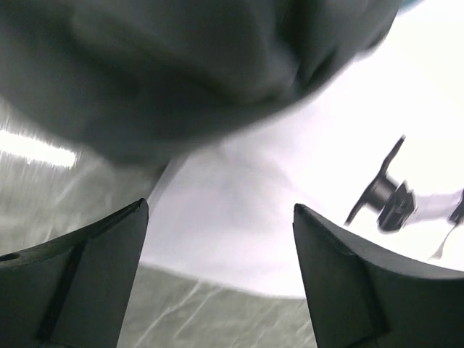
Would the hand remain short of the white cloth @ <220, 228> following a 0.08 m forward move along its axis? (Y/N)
N.
